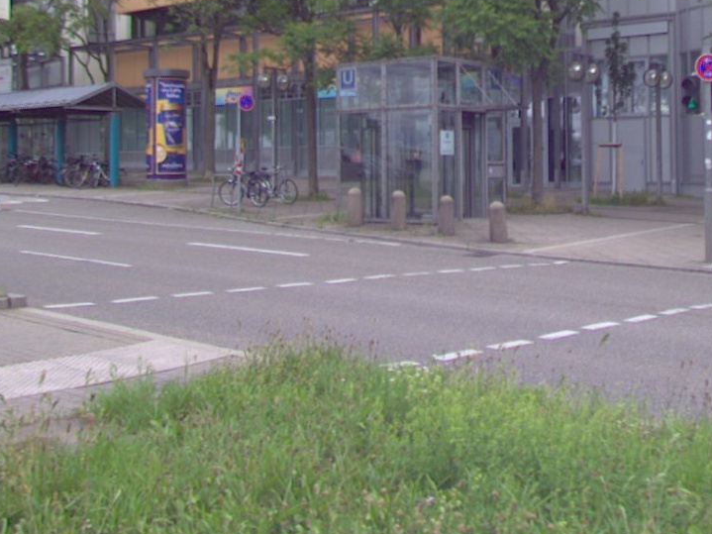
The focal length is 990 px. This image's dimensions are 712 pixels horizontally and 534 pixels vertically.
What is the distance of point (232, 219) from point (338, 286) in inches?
528

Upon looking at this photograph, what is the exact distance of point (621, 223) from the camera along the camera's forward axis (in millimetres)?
22125

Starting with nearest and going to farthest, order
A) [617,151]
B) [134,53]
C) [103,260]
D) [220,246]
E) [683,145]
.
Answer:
[103,260] → [220,246] → [617,151] → [683,145] → [134,53]

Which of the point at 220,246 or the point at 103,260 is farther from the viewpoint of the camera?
the point at 220,246

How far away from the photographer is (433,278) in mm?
12815

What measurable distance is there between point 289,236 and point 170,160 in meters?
16.2

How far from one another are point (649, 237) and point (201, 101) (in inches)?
1121

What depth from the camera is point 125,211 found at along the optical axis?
2894 cm

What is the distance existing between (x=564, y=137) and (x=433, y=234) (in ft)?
56.2

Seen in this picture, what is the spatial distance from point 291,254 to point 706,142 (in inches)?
740

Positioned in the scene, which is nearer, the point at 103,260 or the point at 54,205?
the point at 103,260

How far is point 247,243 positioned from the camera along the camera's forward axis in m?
18.8

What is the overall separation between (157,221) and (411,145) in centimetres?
655

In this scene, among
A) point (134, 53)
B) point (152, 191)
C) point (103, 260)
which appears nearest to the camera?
point (103, 260)

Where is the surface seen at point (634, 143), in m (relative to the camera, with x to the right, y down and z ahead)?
(9.52, -4.06, 32.74)

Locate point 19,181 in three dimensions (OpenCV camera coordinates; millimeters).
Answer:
(-12517, -3193, 38733)

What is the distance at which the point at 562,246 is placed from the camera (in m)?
17.8

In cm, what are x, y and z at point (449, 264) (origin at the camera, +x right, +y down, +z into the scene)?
(145, -4, 1517)

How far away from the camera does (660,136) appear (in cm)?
3213

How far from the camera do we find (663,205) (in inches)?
1072

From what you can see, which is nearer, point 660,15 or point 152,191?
point 660,15

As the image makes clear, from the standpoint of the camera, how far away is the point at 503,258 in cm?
1652

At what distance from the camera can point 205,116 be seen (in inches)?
1563
